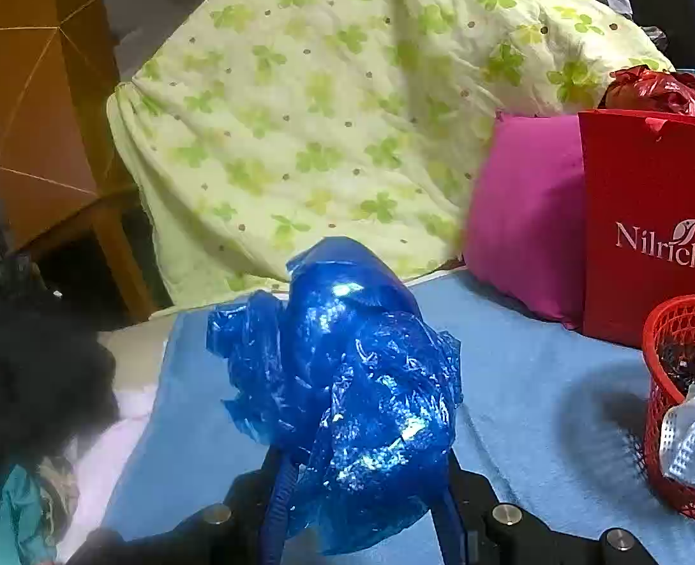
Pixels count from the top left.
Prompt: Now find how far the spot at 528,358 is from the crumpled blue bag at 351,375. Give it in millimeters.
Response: Around 496 millimeters, point to point.

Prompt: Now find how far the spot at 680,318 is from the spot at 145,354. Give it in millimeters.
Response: Around 982 millimeters, point to point.

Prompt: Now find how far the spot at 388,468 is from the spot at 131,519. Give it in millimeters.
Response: Around 501 millimeters, point to point.

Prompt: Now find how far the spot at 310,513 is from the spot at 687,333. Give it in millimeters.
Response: Around 440 millimeters, point to point.

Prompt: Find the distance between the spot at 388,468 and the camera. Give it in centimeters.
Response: 7.9 centimeters, roughly.

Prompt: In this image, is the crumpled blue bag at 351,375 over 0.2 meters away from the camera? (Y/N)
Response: N

